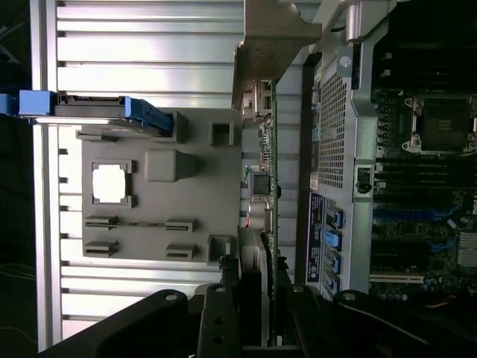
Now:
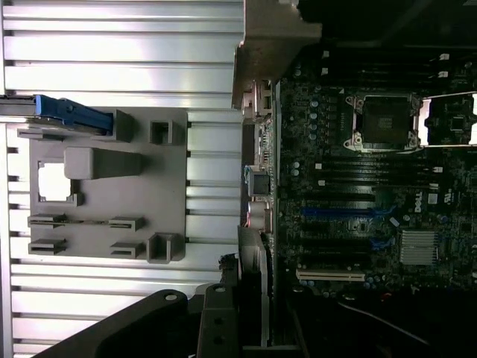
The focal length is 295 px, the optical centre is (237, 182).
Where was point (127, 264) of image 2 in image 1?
[180, 266]
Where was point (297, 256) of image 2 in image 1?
hidden
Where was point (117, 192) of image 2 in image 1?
[170, 194]
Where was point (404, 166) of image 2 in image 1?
[462, 168]
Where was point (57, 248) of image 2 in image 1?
[111, 251]
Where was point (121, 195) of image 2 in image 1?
[174, 196]
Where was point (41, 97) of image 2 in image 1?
[130, 99]
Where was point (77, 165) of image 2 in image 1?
[161, 168]
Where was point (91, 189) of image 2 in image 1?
[143, 190]
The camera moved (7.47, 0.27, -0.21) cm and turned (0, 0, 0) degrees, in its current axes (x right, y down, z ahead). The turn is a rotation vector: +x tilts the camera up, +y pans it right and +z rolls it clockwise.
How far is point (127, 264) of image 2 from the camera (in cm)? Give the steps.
Same point in image 1: (180, 266)
Lens distortion: small
With the camera's turn undone = (180, 266) rotated by (0, 0, 0) degrees = (180, 266)
Shift in x = 180 - 127 = 53 px
Pixels from centre = 180 - 237 = -57 px
Depth = (focal length × move right - pixels from centre × move ahead) / shift = (295 × 7.47 - (-57) × (-0.21)) / 53 = (2203.65 - 11.97) / 53 = 2191.68 / 53 = 41.4 cm
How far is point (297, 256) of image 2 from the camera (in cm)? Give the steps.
Same point in image 1: hidden, so can't triangulate
Estimated depth ≈ 38.6 cm
